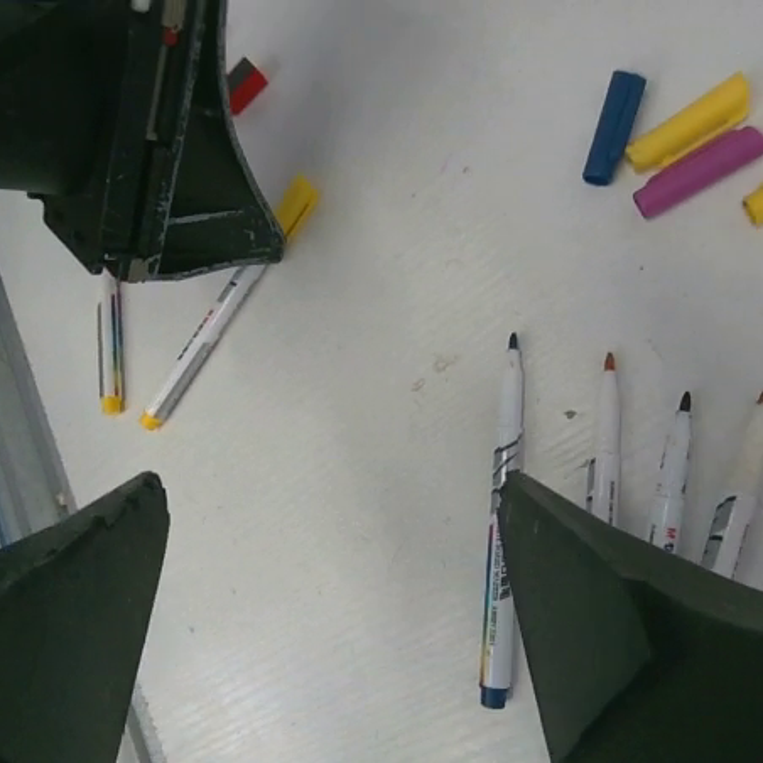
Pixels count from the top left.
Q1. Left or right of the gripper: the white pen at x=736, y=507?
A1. From what I can see, right.

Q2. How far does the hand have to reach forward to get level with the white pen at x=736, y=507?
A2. Approximately 1.0 in.

